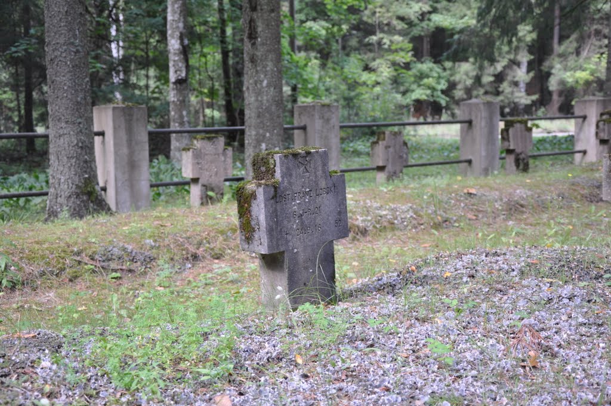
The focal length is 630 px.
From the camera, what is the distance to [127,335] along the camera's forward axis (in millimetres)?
3809

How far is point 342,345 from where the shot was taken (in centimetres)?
370

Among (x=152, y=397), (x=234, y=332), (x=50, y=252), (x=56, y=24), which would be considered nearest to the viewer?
(x=152, y=397)

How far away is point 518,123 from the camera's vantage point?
12266mm

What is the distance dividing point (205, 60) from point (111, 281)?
14556 millimetres

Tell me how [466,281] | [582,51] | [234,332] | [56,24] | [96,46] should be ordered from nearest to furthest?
1. [234,332]
2. [466,281]
3. [56,24]
4. [96,46]
5. [582,51]

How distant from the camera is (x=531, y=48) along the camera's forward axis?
35.7 meters

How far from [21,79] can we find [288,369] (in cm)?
1723

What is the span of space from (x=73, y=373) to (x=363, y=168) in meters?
7.90

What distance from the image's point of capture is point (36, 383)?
10.0 ft

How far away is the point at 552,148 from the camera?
1714 cm

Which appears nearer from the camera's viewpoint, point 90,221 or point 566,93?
point 90,221

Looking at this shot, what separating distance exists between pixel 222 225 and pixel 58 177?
2143mm

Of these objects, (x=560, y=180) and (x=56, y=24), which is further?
(x=560, y=180)

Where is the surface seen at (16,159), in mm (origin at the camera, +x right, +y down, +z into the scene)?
(-7699, -1168, 16797)

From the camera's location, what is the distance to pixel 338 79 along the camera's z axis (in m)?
22.0

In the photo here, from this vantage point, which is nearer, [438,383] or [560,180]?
[438,383]

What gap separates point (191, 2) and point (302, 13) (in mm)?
9254

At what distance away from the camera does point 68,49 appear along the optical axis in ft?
25.4

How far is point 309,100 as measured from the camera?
812 inches

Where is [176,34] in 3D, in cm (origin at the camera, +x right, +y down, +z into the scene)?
(-261, -341, 1277)

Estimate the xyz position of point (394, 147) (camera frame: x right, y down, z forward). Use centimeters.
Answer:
(154, -97, 1098)

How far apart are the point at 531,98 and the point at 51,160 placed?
3002cm
